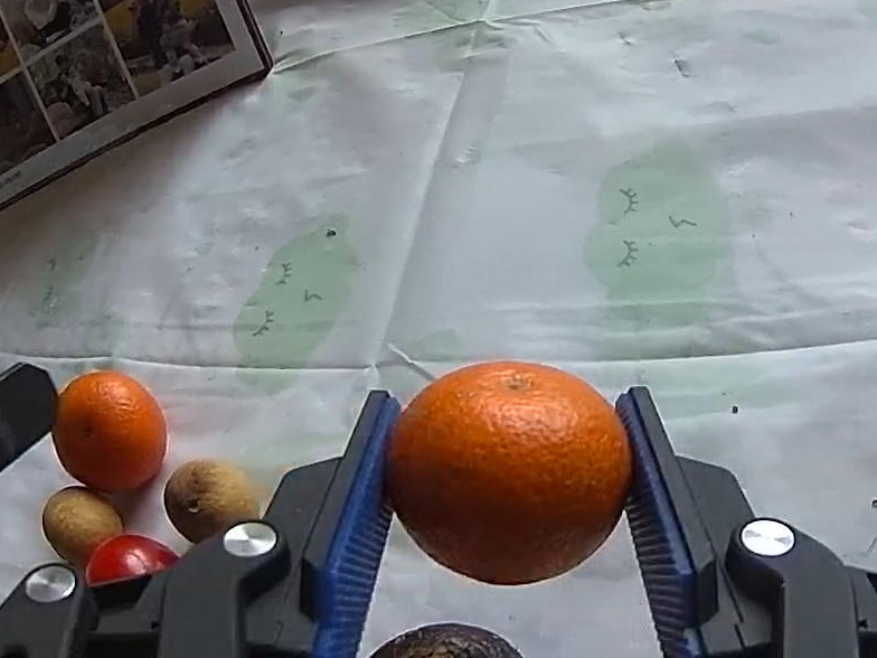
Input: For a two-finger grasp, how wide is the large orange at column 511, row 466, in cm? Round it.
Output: 4 centimeters
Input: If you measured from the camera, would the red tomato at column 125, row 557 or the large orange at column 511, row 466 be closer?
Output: The large orange
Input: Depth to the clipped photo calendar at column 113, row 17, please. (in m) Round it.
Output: 0.33 meters
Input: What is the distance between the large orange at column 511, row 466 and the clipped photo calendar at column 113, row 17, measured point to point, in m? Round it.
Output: 0.36 meters
